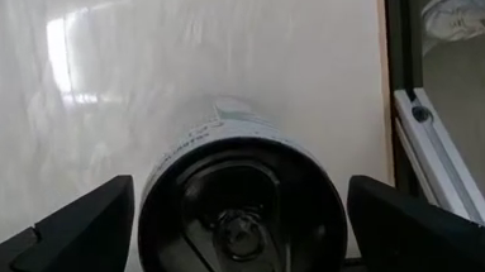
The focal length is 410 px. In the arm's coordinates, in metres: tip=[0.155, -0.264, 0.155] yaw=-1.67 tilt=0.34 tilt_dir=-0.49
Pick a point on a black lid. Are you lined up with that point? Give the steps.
Black lid: pixel (246, 177)
Spot straight below the gripper: (241, 194)
Offset right in the picture: about -0.001 m
Offset up in the picture: about 0.006 m
Picture right, in the arm's axes = (cos(yaw), sin(yaw)) = (cos(-1.67), sin(-1.67)) = (-0.099, -0.995)
Picture up, in the arm's axes = (-sin(yaw), cos(yaw)) = (0.995, -0.099)
Move = offset right * picture right + offset up * picture up = -0.001 * (-0.099, -0.995) + 0.006 * (0.995, -0.099) = (0.006, 0.000) m
New position = tip + move = (0.155, -0.264) + (0.006, 0.000) = (0.161, -0.264) m
Length of the move = sqrt(0.006^2 + 0.000^2) = 0.006 m
Lined up (within 0.02 m)? 0.006 < 0.02, so yes
